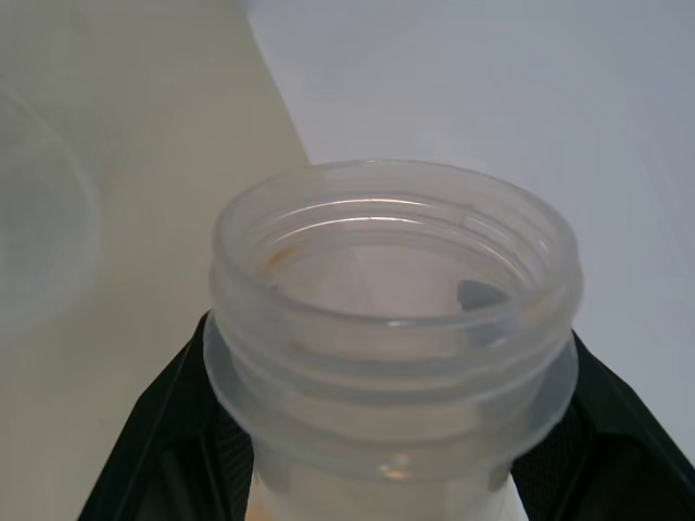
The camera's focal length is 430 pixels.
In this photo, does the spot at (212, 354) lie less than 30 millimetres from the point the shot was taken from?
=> no
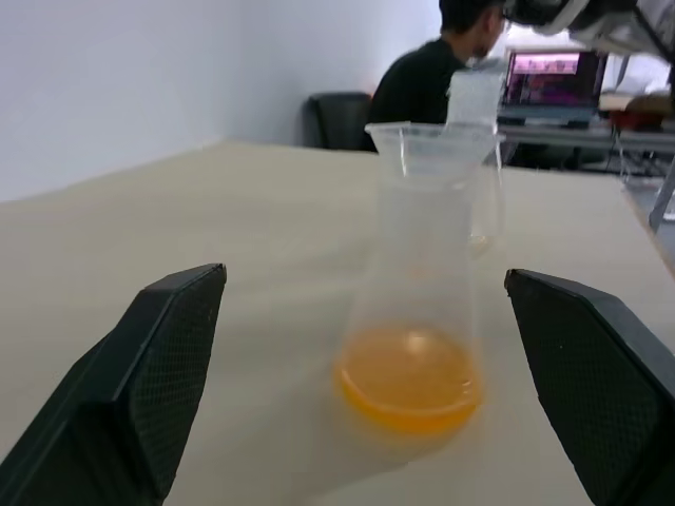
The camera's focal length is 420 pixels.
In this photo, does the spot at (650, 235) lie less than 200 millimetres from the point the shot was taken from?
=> no
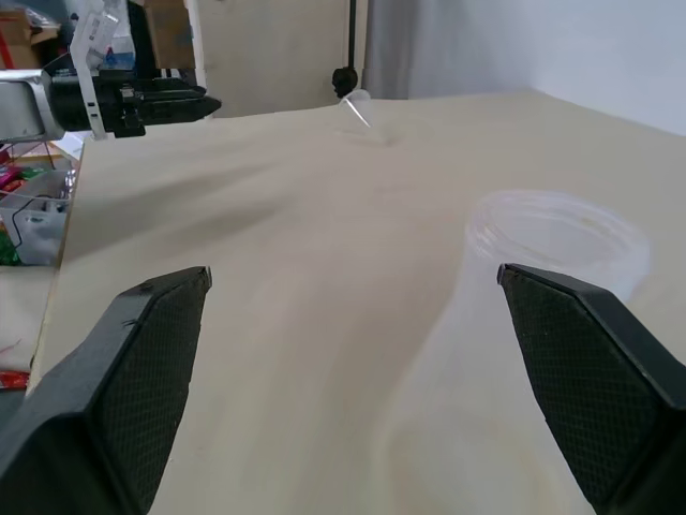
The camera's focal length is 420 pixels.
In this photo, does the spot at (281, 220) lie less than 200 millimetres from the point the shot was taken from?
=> no
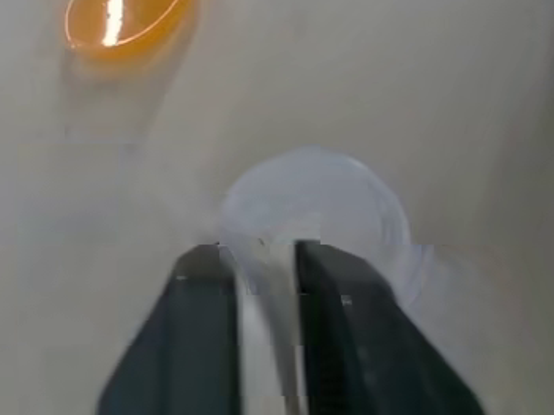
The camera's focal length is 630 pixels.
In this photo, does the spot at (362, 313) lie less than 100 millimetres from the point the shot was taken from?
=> yes
